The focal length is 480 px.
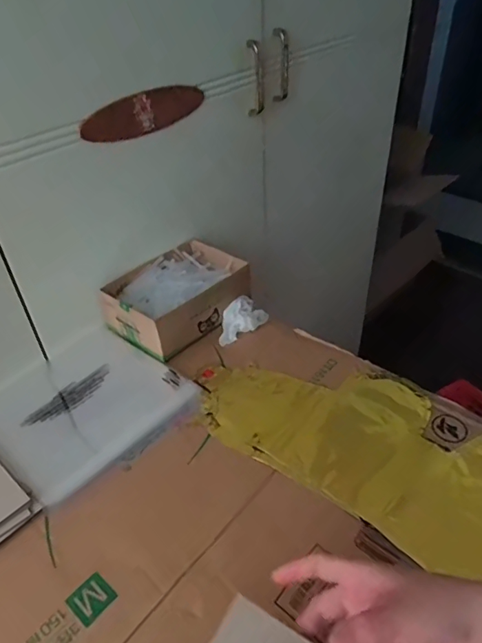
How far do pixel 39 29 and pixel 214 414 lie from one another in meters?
0.713

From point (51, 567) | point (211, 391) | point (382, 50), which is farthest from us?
point (382, 50)

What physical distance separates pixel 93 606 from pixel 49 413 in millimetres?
244

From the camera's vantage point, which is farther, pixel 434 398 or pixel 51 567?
pixel 434 398

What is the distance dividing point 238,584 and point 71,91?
837 mm

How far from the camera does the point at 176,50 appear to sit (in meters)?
0.789

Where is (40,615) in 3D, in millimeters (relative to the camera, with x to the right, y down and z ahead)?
(-170, 250, 408)

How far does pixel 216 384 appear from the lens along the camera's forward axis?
0.602 m

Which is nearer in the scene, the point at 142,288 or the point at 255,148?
the point at 142,288

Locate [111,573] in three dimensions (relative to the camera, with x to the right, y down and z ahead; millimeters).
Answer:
(-117, 228, 434)

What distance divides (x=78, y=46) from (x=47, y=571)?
800 mm

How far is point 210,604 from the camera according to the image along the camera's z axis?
406 mm

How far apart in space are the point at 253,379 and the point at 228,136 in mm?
477

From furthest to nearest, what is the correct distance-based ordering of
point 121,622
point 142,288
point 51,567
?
point 142,288
point 51,567
point 121,622

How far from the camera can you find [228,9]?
71.8 cm

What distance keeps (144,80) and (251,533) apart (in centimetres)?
74.4

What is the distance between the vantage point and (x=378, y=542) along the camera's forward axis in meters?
0.446

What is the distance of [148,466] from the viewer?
518 mm

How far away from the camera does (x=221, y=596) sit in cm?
41.1

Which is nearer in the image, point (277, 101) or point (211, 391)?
point (211, 391)

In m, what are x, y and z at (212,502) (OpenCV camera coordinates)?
(-0.029, 0.183, 0.483)

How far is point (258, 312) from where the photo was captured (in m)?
0.705

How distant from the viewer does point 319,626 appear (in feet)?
1.125
